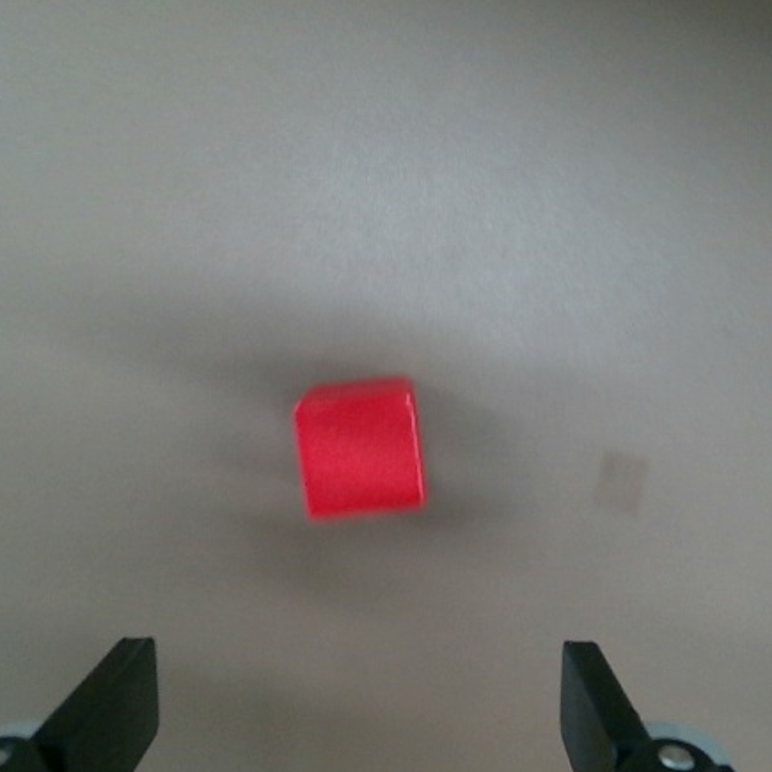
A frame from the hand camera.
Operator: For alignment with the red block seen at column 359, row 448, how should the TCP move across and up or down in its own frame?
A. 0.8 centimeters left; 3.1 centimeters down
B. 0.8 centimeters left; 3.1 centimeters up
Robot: B
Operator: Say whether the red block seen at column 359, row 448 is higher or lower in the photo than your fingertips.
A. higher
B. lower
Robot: A
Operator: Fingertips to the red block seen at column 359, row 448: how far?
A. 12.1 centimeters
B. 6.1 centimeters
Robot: A
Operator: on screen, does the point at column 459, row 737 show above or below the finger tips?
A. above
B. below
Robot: B
